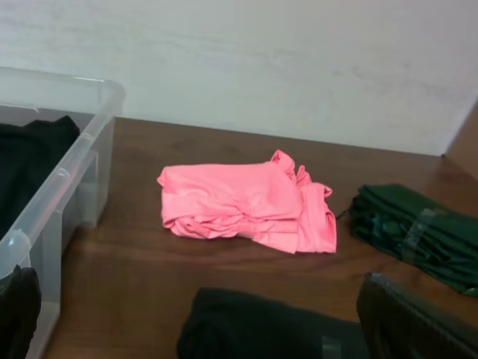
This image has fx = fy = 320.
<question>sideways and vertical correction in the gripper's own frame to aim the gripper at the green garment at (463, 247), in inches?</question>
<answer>10.7 in to the right and 5.1 in down.</answer>
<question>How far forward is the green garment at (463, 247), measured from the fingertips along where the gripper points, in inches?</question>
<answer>7.9 in.</answer>
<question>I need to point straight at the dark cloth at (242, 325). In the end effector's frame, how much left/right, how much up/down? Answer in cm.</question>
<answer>3.4 cm to the right and 13.6 cm down.</answer>
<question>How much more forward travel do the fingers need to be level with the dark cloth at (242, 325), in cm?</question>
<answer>10.8 cm.</answer>
